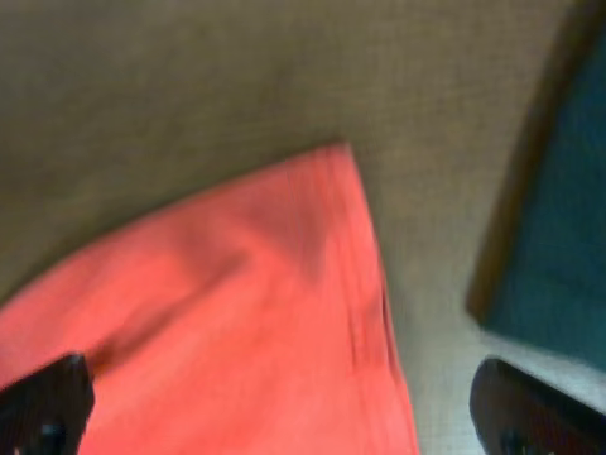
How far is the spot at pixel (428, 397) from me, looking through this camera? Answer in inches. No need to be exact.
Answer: Looks like 6 inches.
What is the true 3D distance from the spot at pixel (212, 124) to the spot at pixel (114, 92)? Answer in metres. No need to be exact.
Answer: Estimated: 0.05 metres.
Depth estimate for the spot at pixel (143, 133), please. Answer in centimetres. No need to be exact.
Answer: Around 17 centimetres.
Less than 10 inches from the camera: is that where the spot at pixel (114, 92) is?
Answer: yes
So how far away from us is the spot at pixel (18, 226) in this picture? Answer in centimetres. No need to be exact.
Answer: I'd say 18 centimetres.
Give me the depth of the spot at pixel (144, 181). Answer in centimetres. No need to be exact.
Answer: It's 17 centimetres away.
